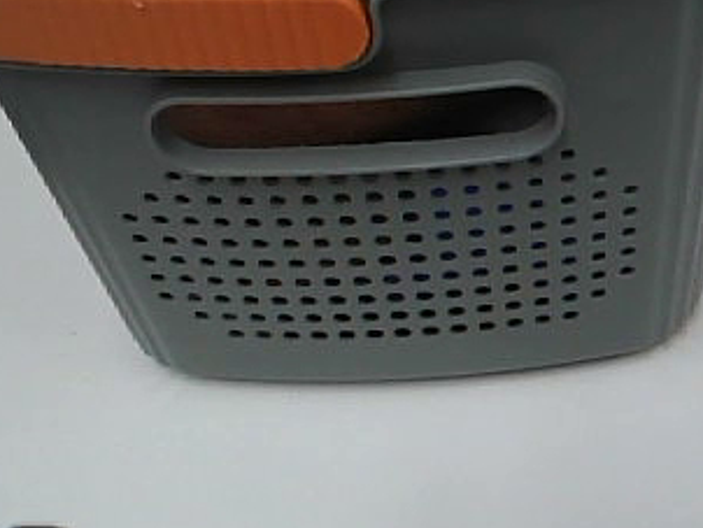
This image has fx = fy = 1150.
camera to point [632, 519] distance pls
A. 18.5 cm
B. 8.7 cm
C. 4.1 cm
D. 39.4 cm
D

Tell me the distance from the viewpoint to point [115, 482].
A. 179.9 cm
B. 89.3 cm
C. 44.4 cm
C

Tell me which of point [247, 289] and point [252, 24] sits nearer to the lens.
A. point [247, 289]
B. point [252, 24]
B

